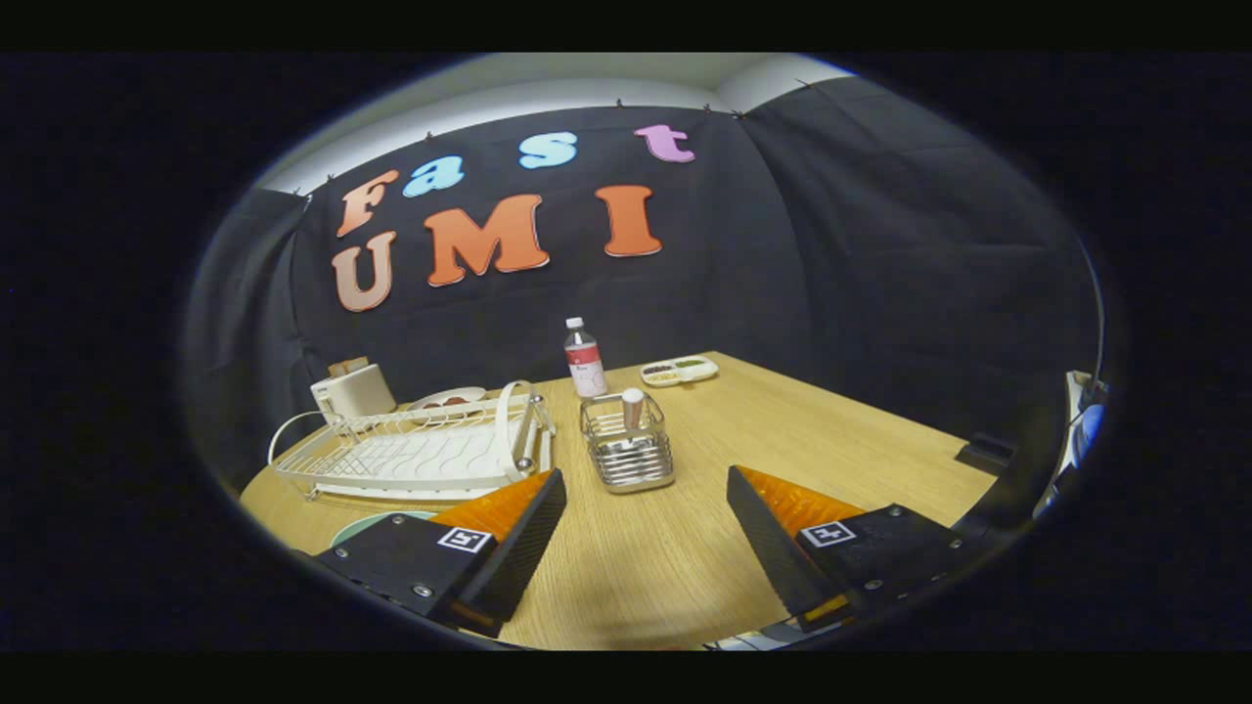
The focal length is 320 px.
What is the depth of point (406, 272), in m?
0.670
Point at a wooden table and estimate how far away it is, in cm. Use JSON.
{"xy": [802, 430], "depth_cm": 37.9}
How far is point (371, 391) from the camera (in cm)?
58.7
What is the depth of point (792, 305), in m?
0.872
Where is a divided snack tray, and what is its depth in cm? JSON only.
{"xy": [677, 369], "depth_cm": 67.8}
